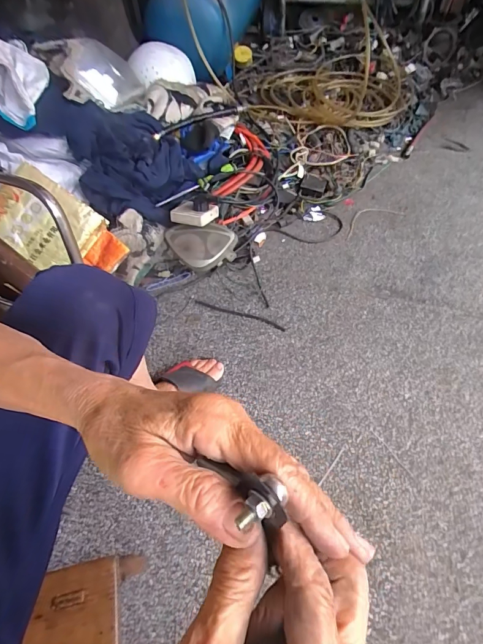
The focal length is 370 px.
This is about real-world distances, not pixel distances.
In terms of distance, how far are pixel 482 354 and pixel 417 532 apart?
377 millimetres

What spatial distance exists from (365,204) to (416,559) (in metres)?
0.806

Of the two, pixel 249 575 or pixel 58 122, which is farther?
pixel 58 122

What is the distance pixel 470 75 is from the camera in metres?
1.324

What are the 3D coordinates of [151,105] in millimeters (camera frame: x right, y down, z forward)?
(-254, -612, 1031)

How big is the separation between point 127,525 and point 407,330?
0.671 m

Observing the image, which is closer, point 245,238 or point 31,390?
point 31,390

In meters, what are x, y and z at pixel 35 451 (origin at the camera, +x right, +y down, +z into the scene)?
(-0.196, 0.123, 0.348)

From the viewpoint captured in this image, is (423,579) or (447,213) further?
(447,213)

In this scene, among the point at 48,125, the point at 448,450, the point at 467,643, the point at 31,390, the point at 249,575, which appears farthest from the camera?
the point at 48,125

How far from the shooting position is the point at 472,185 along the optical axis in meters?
0.998

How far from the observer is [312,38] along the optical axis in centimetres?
143.4

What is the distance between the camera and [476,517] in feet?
1.980

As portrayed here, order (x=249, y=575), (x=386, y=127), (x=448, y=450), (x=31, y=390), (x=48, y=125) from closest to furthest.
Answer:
(x=249, y=575), (x=31, y=390), (x=448, y=450), (x=48, y=125), (x=386, y=127)

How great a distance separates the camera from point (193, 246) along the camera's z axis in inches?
34.82

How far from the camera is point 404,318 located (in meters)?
0.807

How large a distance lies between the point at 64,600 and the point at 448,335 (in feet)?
2.608

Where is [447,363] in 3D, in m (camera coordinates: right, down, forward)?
(0.420, 0.084, 0.744)

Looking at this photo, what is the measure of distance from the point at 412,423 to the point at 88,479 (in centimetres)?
62.1

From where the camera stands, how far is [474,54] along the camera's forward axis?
1271mm

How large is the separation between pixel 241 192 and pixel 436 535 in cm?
83.5

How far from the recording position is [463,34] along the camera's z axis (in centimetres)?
140.0

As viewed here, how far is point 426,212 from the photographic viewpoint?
951 mm
